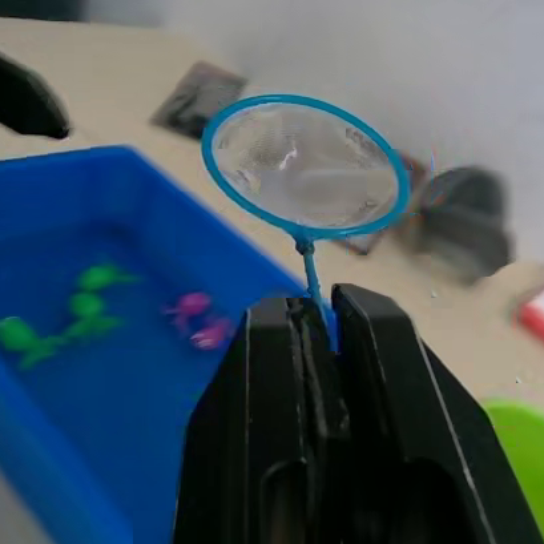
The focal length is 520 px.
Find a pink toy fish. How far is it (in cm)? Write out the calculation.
Location: (194, 305)
Endpoints: (173, 322), (202, 293)
Span in the image = √((202 − 173)² + (322 − 293)²) = 41 px
Actual span ≈ 2.8 cm
Depth = focal length × actual span ÷ span in the image = 520 × 2.8 ÷ 41 = 35.5 cm
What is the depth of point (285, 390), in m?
0.064
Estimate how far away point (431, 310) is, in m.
0.532
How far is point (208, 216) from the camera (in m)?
0.340
